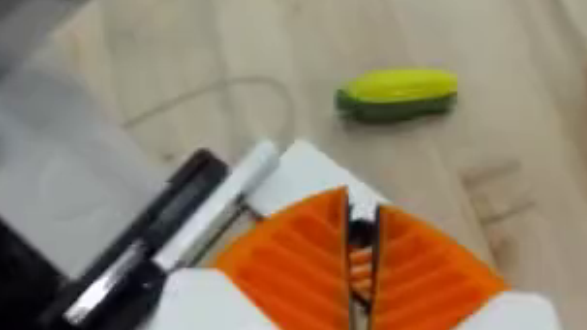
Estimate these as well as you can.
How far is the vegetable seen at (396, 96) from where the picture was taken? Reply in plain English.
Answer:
About 50.9 cm from the camera.
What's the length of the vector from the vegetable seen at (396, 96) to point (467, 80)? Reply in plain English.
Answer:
I'd say 7.2 cm.
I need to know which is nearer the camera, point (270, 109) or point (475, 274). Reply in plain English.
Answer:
Point (475, 274) is closer.
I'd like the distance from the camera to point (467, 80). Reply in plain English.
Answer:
The camera is 54.4 cm from point (467, 80).
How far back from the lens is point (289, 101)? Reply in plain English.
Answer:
Close to 54.4 cm.
